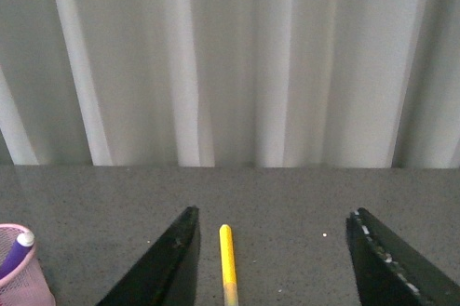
> If we only count the gripper's forward direction, how far is the purple pen from the fingertips? Tell me briefly.
16.5 centimetres forward.
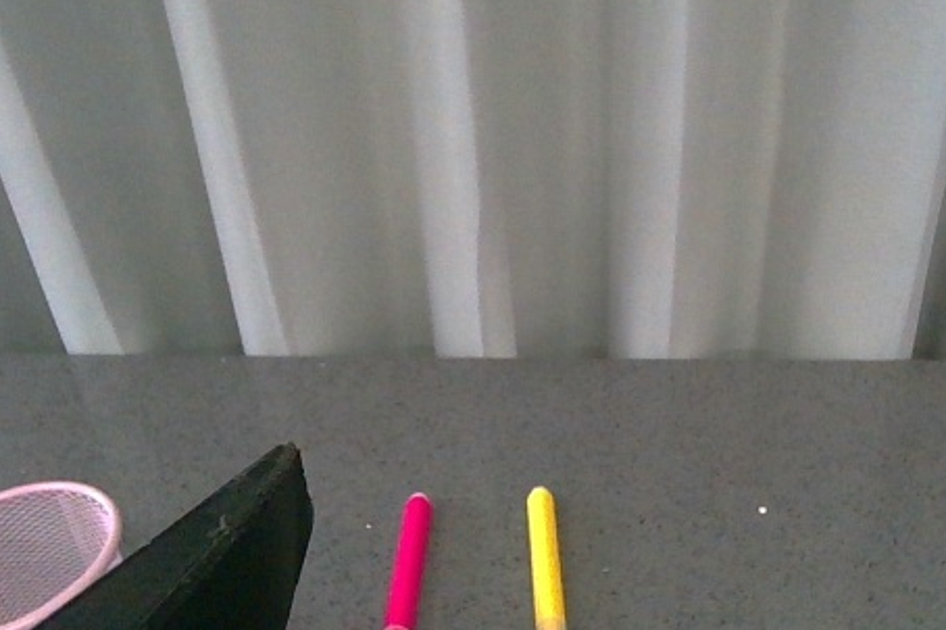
> If we only count the gripper's forward direction, how far is the yellow marker from the fingertips? Tell me briefly.
21.6 centimetres forward.
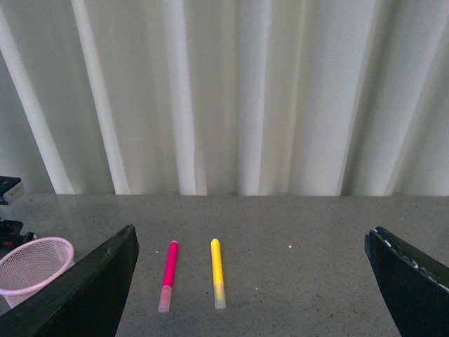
> If we only count the gripper's forward direction, how far is the yellow marker from the fingertips? Tell me briefly.
23.6 centimetres forward.
